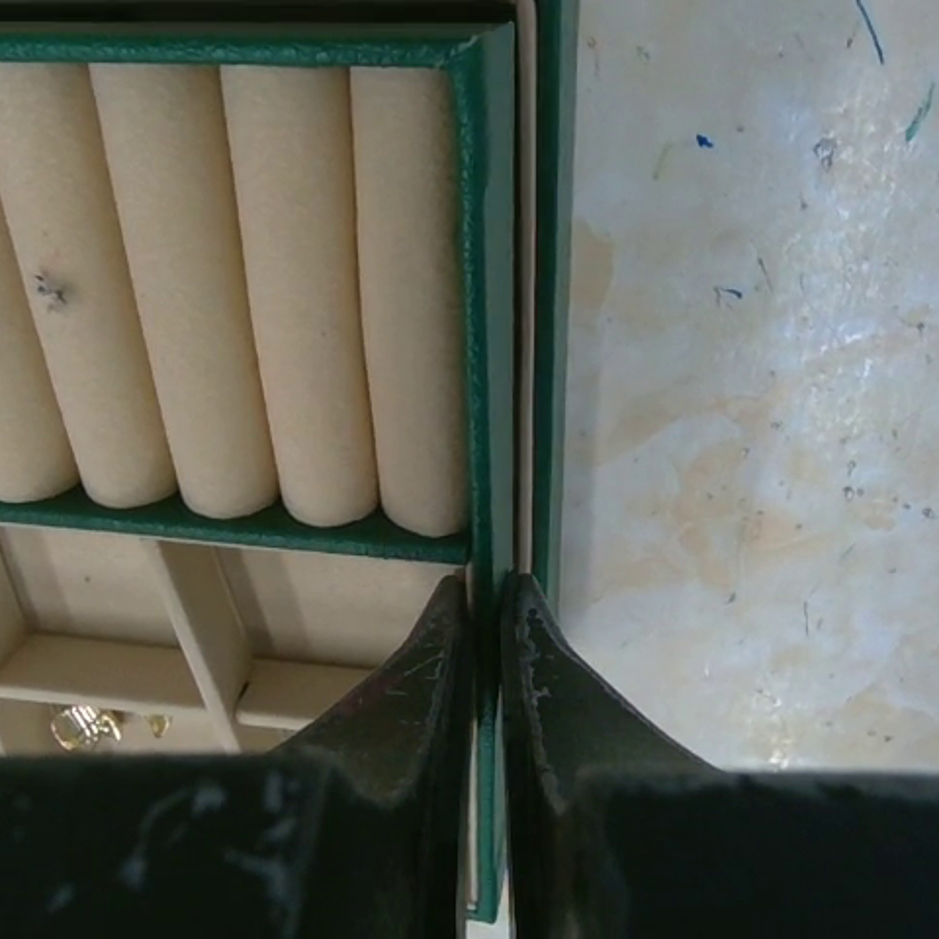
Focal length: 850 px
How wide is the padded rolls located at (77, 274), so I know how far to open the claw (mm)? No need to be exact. 13
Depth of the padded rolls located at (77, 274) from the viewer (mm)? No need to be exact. 114
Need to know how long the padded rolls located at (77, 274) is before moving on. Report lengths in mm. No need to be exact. 61
